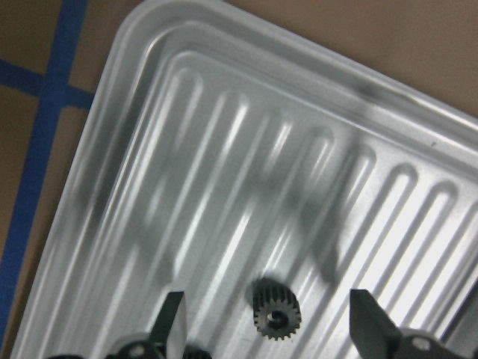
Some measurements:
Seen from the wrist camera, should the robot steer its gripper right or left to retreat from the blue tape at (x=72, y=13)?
Right
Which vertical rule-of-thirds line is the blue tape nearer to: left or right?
Left
